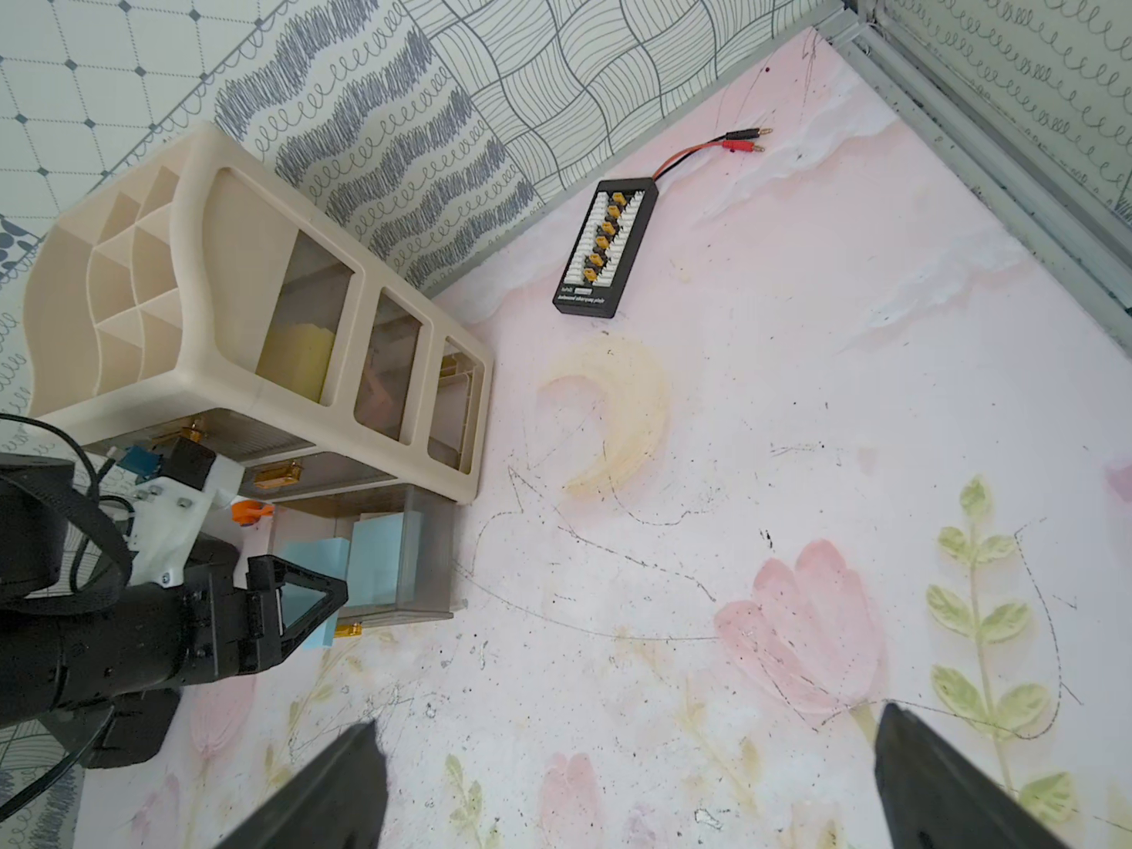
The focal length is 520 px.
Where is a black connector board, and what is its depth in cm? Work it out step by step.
Location: (620, 210)
Edges: (580, 314), (631, 179)
Span in the image = sqrt((631 - 580)^2 + (314 - 179)^2) = 144 px
True span: about 14.7 cm
Depth = focal length * true span / span in the image = 520 * 14.7 / 144 = 53.1 cm
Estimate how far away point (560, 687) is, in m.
0.407
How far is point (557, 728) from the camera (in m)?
0.397
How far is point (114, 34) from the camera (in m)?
0.406
